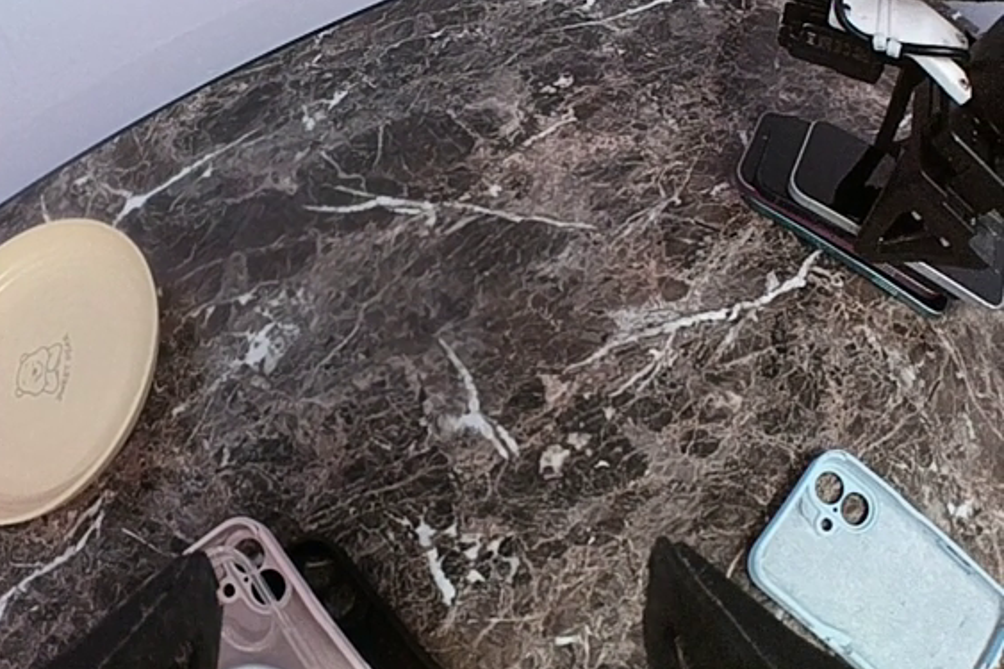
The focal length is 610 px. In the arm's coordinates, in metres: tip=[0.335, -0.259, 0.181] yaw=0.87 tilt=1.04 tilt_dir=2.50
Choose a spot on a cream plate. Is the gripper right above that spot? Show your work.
Cream plate: pixel (38, 350)
Spot straight below the gripper: (476, 620)
Gap right in the picture ≈ -0.262 m
Gap up in the picture ≈ 0.140 m
Picture right, in the arm's axes = (cos(yaw), sin(yaw)) = (cos(0.87), sin(0.87)) = (0.645, 0.764)
Picture up, in the arm's axes = (-sin(yaw), cos(yaw)) = (-0.764, 0.645)
Move = gap right * picture right + gap up * picture up = -0.262 * (0.645, 0.764) + 0.140 * (-0.764, 0.645) = (-0.276, -0.110) m
New position = tip + move = (0.335, -0.259) + (-0.276, -0.110) = (0.059, -0.369) m
Distance to move = sqrt((-0.276)^2 + (-0.110)^2) = 0.297 m
Lined up (within 0.02 m)? 0.297 >= 0.02, so no
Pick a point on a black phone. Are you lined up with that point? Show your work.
Black phone: pixel (767, 161)
Spot straight below the gripper: (476, 620)
Gap right in the picture ≈ 0.184 m
Gap up in the picture ≈ 0.215 m
Picture right, in the arm's axes = (cos(yaw), sin(yaw)) = (cos(0.87), sin(0.87)) = (0.645, 0.764)
Picture up, in the arm's axes = (-sin(yaw), cos(yaw)) = (-0.764, 0.645)
Move = gap right * picture right + gap up * picture up = 0.184 * (0.645, 0.764) + 0.215 * (-0.764, 0.645) = (-0.046, 0.279) m
New position = tip + move = (0.335, -0.259) + (-0.046, 0.279) = (0.289, 0.020) m
Distance to move = sqrt((-0.046)^2 + 0.279^2) = 0.283 m
Lined up (within 0.02 m)? 0.283 >= 0.02, so no
